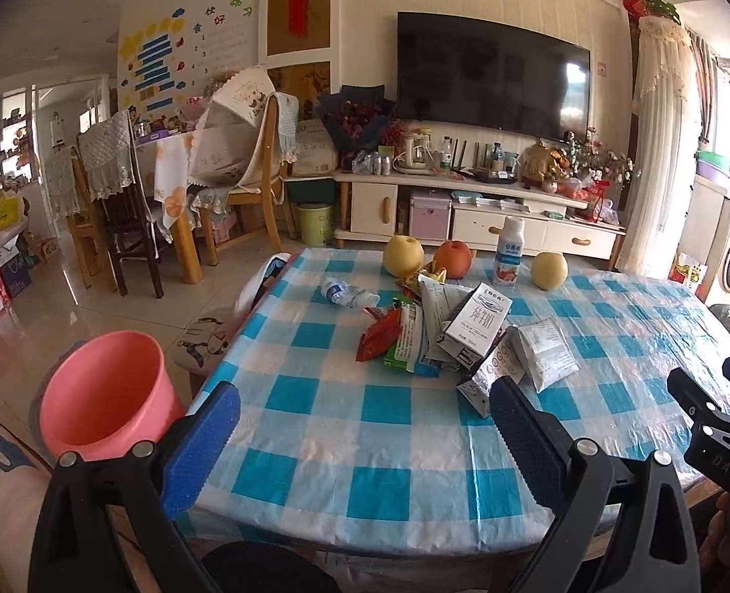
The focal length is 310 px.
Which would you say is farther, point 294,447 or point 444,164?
point 444,164

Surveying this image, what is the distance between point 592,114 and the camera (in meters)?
1.326

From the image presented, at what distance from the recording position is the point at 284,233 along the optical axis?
2005 millimetres

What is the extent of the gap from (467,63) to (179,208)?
5.659ft

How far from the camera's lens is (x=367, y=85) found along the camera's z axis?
152.4 centimetres

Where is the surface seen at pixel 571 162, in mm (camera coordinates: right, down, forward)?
(1280, -828, 1481)

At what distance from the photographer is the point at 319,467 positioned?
271 millimetres

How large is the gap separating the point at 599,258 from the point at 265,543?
7.003 ft

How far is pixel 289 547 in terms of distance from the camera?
0.715ft

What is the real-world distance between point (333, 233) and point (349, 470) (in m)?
1.672

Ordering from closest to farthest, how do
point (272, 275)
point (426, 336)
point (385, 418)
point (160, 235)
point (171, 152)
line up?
point (385, 418) < point (426, 336) < point (272, 275) < point (171, 152) < point (160, 235)

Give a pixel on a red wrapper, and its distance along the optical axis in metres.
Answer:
[380,333], 0.397 metres

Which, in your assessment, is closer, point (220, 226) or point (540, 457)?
point (540, 457)

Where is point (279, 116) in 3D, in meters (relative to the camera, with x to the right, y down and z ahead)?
(-0.398, -0.841, 1.238)

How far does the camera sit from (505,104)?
1424 mm

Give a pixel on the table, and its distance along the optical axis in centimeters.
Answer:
(394, 441), 29.9 centimeters

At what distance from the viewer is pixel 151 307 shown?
1.291 m

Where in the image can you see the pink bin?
[103, 395]

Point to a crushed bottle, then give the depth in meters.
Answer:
(349, 294), 0.512 meters

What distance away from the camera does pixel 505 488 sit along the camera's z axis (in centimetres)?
24.1

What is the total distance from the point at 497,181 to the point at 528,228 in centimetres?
31.3
